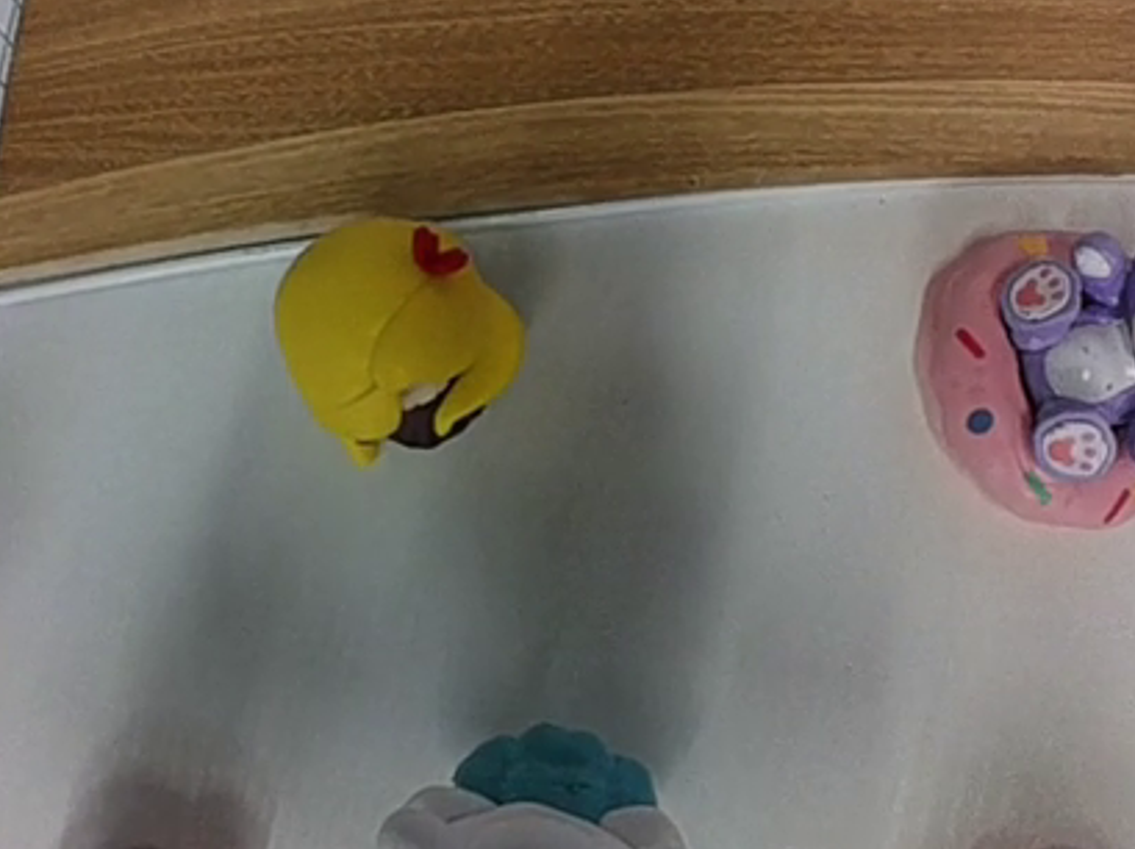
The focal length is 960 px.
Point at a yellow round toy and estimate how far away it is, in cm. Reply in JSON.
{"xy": [395, 337], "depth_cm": 13.9}
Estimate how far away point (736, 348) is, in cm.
18.8
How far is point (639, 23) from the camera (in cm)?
18.9
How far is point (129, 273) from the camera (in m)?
0.20
